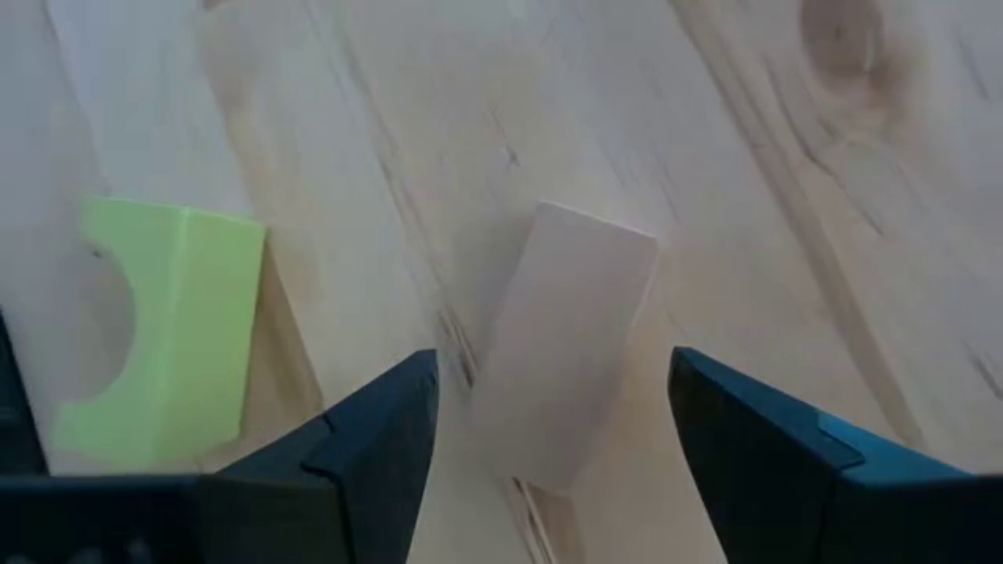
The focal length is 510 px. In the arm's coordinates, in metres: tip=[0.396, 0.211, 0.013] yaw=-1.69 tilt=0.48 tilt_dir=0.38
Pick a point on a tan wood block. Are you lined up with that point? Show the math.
Tan wood block: pixel (560, 343)
Spot straight below the gripper: (564, 367)
Error right in the image ≈ -0.001 m
Error up in the image ≈ 0.005 m
Image right, in the arm's axes = (cos(yaw), sin(yaw)) = (cos(-1.69), sin(-1.69)) = (-0.119, -0.993)
Image up, in the arm's axes = (-sin(yaw), cos(yaw)) = (0.993, -0.119)
Move = error right · image right + error up · image up = -0.001 · (-0.119, -0.993) + 0.005 · (0.993, -0.119) = (0.005, 0.000) m
Goal = tip + move = (0.396, 0.211) + (0.005, 0.000) = (0.401, 0.211) m
Length of the move = √(0.005² + 0.000²) = 0.005 m
Lined up (within 0.02 m)? 0.005 < 0.02, so yes
